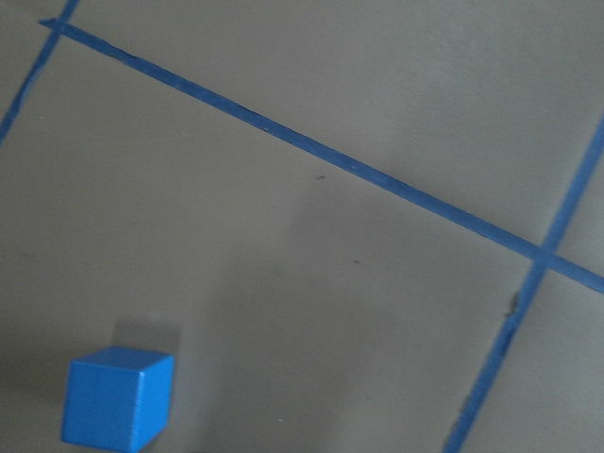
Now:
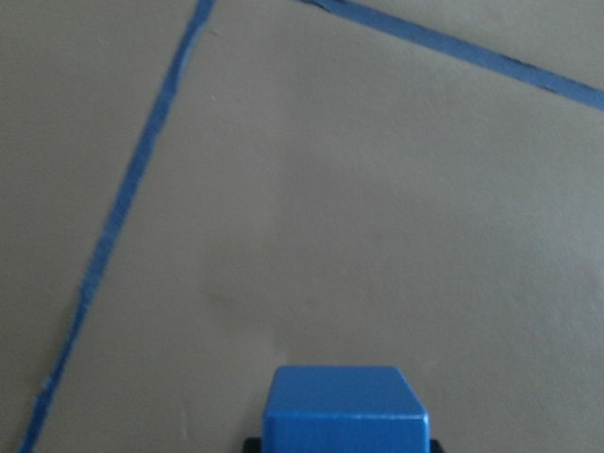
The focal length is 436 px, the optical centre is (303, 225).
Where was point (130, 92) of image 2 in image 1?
out of view
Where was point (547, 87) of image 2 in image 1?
[265, 128]
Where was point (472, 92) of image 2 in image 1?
[213, 128]
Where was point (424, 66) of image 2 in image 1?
[183, 107]
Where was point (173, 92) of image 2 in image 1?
[16, 111]
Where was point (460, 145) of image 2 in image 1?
[200, 165]
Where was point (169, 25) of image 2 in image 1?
[20, 66]
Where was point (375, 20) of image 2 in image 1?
[155, 72]
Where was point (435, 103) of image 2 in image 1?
[187, 133]
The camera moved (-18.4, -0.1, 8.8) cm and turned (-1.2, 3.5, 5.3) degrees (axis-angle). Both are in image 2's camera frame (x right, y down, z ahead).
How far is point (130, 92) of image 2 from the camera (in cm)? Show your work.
Match in image 1: out of view, so can't triangulate
Estimated depth ≈ 24.2 cm
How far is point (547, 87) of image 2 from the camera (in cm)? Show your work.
Match in image 1: (265, 128)
Lens distortion: small
Without the rotation = (265, 128) rotated by (1.2, -3.5, -5.3) degrees = (228, 123)
Shift in x = 228 - 547 = -319 px
Pixels from centre = 228 - 303 = -75 px
Depth = (focal length * move right - pixels from centre * move ahead) / shift = (436 * (-18.4) - (-75) * 8.8) / (-319) = (-8022.4 - (-660)) / (-319) = -7362.4 / (-319) = 23.1 cm
